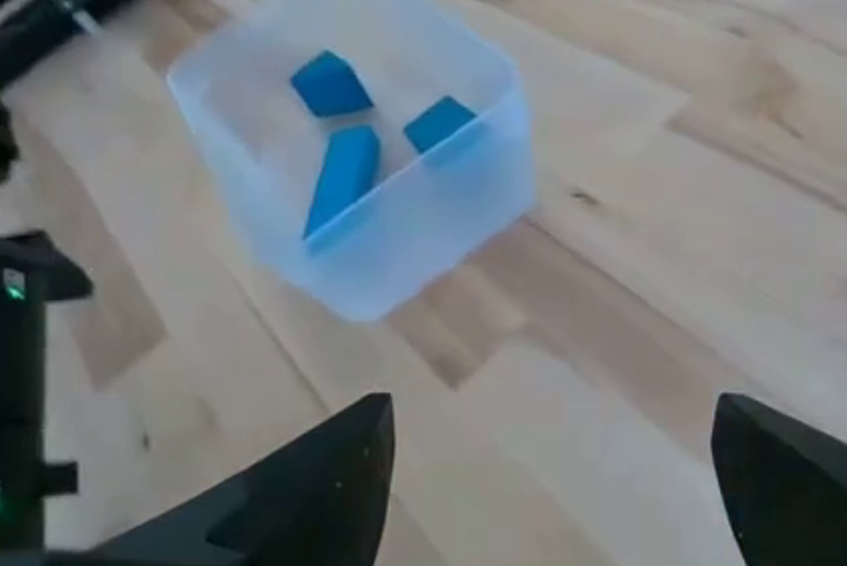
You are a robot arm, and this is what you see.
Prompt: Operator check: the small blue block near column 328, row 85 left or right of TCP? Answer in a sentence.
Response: From the hand's current position, the small blue block near column 328, row 85 is to the left.

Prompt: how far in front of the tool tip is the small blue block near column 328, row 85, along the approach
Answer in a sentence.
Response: Along the gripper's pointing direction, the small blue block near column 328, row 85 lies ahead of the fingertips by 11.6 in.

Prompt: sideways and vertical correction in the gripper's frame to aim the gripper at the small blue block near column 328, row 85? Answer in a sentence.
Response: It's 4.1 in to the left and 1.8 in up in the gripper's frame.

